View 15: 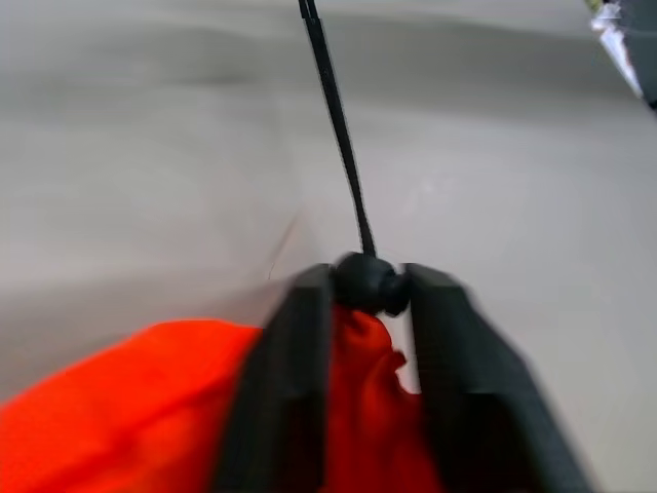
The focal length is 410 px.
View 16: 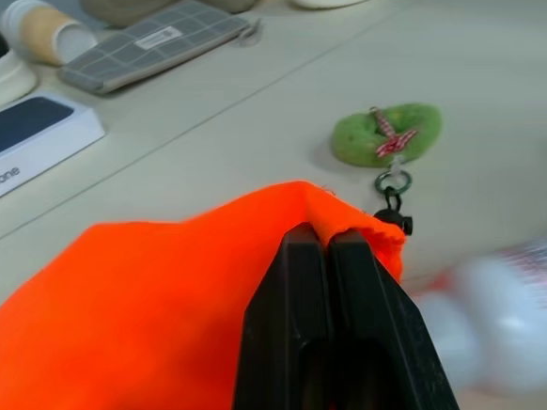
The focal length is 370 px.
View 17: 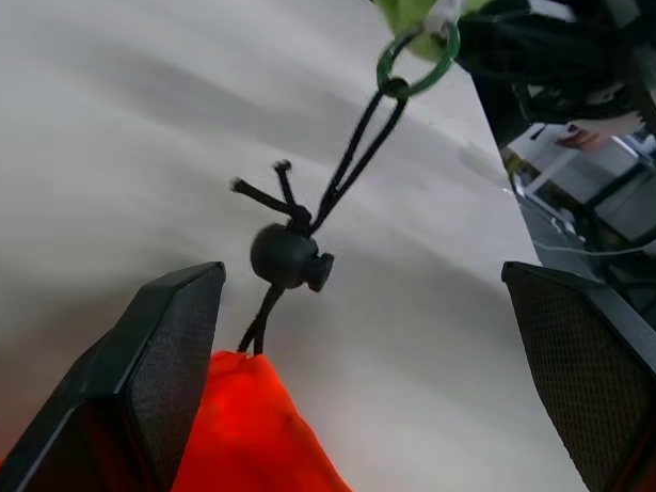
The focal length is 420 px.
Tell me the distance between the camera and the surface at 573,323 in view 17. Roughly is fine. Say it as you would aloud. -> eight centimetres
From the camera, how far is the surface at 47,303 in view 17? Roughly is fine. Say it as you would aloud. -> ten centimetres
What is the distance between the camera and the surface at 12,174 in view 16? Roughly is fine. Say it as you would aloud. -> twenty-nine centimetres
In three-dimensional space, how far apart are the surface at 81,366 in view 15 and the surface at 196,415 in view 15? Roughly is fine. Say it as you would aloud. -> three centimetres
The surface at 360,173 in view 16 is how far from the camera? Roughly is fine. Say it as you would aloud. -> twenty-four centimetres
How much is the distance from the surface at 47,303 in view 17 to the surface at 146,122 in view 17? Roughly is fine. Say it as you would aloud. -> eight centimetres
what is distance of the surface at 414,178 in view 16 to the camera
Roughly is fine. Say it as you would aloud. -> twenty-three centimetres
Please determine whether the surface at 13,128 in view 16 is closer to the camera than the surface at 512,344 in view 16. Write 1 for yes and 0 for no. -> 0
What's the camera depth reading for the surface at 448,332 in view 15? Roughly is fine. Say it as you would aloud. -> seven centimetres
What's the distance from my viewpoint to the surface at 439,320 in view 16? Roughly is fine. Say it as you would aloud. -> eleven centimetres
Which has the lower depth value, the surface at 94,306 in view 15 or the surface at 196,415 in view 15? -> the surface at 196,415 in view 15
